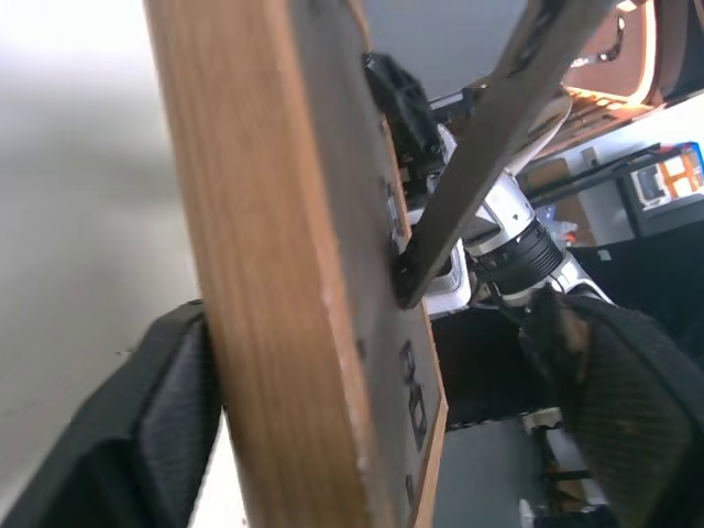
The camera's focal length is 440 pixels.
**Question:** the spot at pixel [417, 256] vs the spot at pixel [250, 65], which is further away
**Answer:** The spot at pixel [417, 256].

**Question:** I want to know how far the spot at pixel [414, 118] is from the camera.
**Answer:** 20.4 cm.

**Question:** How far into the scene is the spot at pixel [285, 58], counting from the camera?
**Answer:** 6.8 cm.

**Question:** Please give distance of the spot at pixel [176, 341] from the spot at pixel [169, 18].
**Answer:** 5.4 cm.

